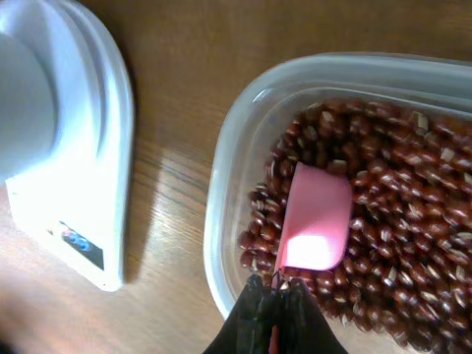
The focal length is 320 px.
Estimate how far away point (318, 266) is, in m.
0.129
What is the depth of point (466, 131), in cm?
10.5
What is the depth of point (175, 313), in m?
0.260
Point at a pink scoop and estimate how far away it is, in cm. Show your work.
Pixel: (315, 235)
Edge pixels: (307, 268), (326, 173)
Span in the image = sqrt((326 - 307)^2 + (268 - 173)^2) = 97 px
True span: about 3.9 cm
Depth = focal length * true span / span in the image = 320 * 3.9 / 97 = 12.9 cm
